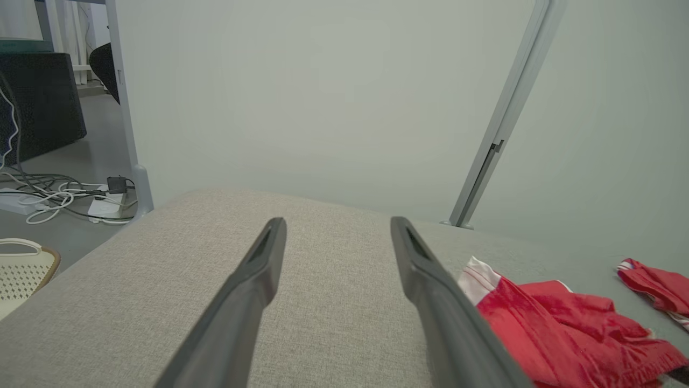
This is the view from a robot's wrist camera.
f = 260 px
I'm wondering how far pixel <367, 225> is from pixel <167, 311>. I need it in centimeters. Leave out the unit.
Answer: 29.4
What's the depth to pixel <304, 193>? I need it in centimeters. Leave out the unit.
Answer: 79.5
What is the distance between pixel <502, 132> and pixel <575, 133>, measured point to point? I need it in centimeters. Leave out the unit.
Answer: 18.5
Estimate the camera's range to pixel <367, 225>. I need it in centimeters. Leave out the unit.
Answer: 44.4
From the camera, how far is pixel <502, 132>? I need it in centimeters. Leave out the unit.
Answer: 68.5
